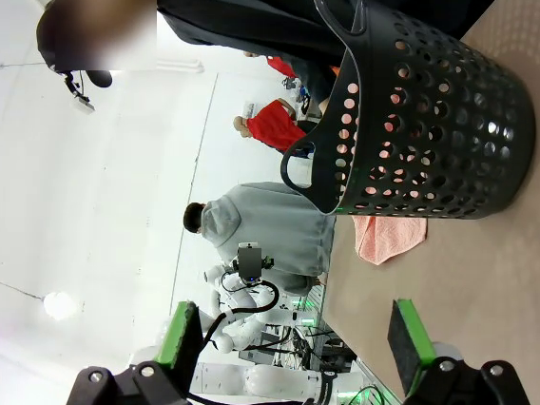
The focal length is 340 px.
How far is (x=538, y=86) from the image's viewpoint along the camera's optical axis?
27.5 cm

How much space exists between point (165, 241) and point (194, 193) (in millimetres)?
774

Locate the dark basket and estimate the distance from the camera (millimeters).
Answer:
(426, 116), 263 millimeters

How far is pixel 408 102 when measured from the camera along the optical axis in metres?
0.258

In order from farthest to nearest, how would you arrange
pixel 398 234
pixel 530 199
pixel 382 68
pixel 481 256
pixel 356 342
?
pixel 356 342
pixel 398 234
pixel 481 256
pixel 530 199
pixel 382 68

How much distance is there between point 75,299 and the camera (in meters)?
4.279

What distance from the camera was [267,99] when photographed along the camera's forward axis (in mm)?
4845

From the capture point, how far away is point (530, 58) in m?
0.286

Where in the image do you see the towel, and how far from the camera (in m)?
(387, 235), 0.684 m

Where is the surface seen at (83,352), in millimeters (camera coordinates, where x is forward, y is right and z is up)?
(4107, -2700, -2121)

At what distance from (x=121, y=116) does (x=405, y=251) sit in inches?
193.11

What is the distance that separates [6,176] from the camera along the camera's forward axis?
12.937ft

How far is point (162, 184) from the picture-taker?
15.152ft

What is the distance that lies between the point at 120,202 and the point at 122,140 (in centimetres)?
89.0

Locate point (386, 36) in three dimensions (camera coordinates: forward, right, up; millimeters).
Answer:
(248, 94, 136)

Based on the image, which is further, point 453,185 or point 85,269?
point 85,269

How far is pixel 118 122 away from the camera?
15.174 feet

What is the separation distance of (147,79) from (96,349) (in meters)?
4.047

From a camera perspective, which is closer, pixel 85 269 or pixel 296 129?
pixel 296 129
